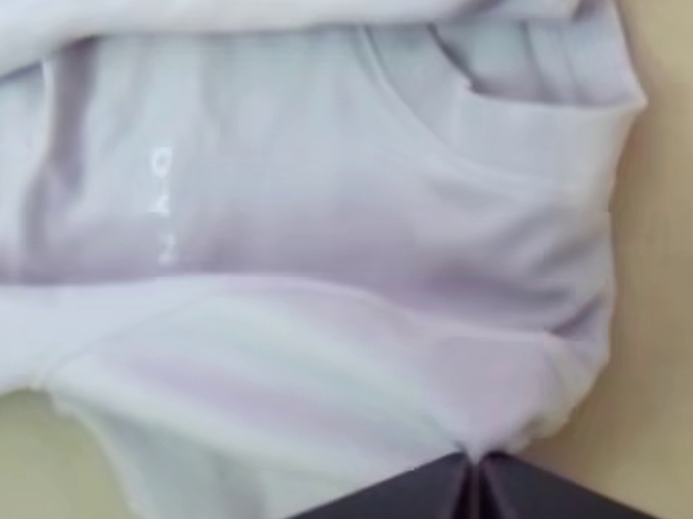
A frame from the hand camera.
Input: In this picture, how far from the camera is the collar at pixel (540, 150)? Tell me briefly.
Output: Along the camera's viewing axis, the collar at pixel (540, 150) is 18.7 cm out.
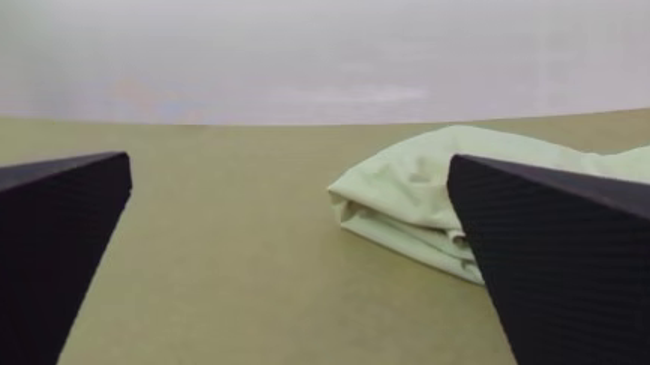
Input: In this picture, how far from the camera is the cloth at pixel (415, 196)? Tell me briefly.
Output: Along the camera's viewing axis, the cloth at pixel (415, 196) is 34.1 cm out.
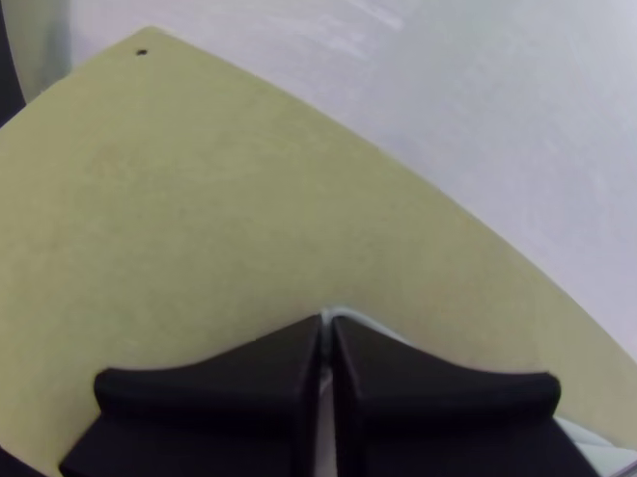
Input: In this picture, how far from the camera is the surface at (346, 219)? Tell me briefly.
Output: Along the camera's viewing axis, the surface at (346, 219) is 13.7 cm out.
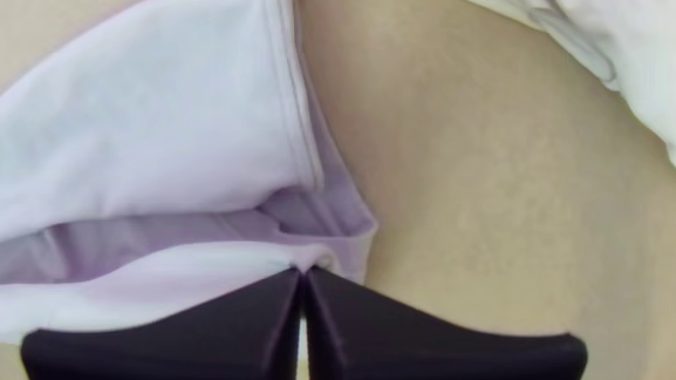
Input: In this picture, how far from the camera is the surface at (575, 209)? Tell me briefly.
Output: Along the camera's viewing axis, the surface at (575, 209) is 22.4 cm out.
